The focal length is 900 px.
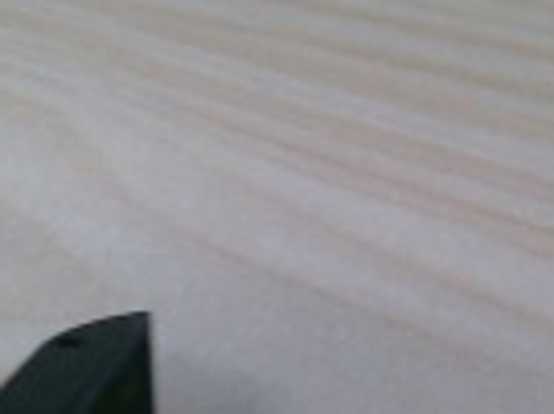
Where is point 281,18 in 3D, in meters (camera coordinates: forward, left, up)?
(0.151, -0.001, 0.030)

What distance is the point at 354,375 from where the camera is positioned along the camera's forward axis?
11.1 centimetres

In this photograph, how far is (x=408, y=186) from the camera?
128 millimetres

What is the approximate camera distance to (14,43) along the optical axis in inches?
5.95

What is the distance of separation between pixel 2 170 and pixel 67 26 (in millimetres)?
30

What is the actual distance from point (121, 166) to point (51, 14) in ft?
0.12

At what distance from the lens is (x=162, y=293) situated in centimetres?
12.0

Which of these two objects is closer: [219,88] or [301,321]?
[301,321]

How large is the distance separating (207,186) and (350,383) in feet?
0.12

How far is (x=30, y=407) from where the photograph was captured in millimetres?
73

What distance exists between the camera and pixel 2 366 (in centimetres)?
11.5

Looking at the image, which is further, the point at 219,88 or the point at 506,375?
the point at 219,88

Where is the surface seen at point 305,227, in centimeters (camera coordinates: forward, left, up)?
(12.5, -0.4, -0.3)

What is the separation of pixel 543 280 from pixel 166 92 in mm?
64

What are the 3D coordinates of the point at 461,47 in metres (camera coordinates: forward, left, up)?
(0.144, -0.030, 0.025)

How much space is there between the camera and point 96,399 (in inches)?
2.95

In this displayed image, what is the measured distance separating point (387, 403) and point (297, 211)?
32 millimetres

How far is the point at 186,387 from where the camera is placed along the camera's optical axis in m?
0.11

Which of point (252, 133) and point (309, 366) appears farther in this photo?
point (252, 133)

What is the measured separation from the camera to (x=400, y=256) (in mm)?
121

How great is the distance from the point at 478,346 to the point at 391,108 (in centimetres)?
4.2
